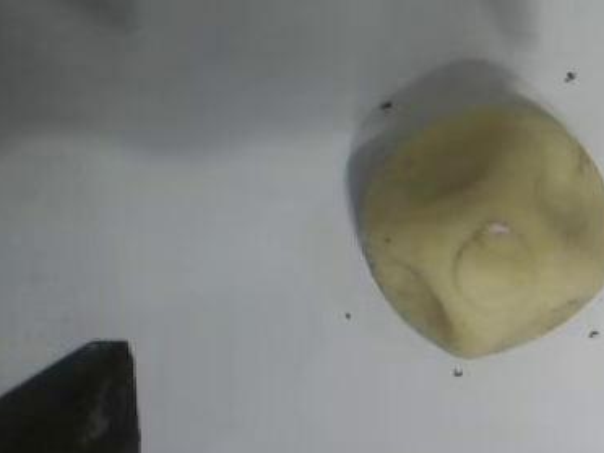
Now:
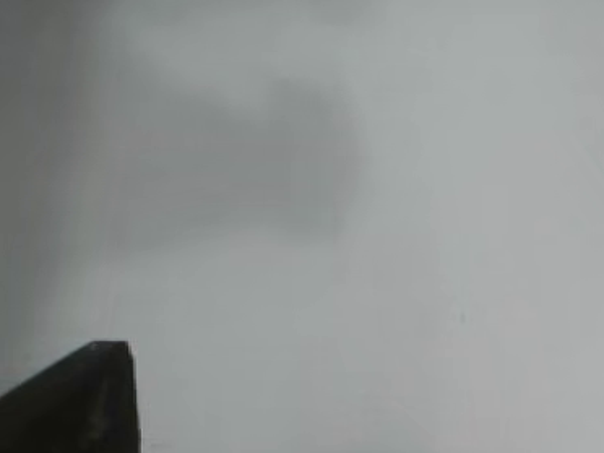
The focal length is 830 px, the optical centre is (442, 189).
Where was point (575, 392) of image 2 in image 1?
out of view
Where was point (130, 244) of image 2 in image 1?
out of view
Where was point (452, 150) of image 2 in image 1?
out of view
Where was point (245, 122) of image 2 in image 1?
out of view
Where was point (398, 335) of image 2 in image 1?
out of view
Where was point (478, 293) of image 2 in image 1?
out of view
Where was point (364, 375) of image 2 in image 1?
out of view
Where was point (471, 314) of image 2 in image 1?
out of view
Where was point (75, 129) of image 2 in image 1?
out of view
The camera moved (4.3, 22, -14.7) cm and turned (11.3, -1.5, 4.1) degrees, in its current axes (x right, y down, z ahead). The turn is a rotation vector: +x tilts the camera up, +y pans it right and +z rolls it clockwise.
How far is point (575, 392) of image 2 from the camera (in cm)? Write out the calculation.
In image 1: out of view, so can't triangulate
Depth ≈ 35.9 cm
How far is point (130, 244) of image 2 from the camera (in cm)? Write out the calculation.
In image 1: out of view, so can't triangulate
Depth ≈ 36.3 cm
